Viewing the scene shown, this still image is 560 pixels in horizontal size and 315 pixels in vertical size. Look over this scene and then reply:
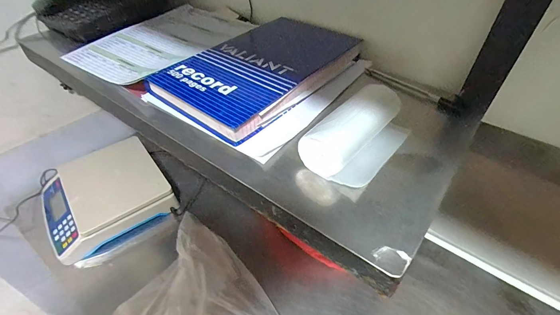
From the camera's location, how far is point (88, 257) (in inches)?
22.36

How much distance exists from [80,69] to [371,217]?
48.1cm

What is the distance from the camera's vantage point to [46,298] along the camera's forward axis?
0.832 metres

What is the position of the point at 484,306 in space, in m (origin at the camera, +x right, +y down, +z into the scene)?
(0.351, 0.255, 0.516)

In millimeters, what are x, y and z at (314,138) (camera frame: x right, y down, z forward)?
(34, -19, 294)

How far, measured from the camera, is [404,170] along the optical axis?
320 millimetres

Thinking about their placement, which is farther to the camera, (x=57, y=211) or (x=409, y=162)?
(x=57, y=211)

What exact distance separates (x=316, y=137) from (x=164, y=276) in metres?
0.382

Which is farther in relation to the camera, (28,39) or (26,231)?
(26,231)

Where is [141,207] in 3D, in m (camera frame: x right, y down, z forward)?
(-0.269, 0.098, 0.583)

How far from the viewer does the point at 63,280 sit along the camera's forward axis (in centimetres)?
83.9

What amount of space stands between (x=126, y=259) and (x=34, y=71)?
22.38 inches

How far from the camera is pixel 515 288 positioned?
0.530 meters

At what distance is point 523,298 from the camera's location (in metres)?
0.521

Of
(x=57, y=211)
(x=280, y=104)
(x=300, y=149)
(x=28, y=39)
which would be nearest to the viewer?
(x=300, y=149)

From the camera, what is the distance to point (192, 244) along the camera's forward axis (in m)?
0.528

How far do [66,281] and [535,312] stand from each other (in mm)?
1088

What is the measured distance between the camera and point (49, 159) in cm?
69.6

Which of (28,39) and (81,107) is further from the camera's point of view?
(81,107)

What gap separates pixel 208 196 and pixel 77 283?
55.0 cm

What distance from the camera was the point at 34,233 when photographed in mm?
637

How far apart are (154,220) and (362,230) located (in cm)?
48.6

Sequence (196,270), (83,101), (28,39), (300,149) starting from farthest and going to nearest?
(83,101) → (28,39) → (196,270) → (300,149)
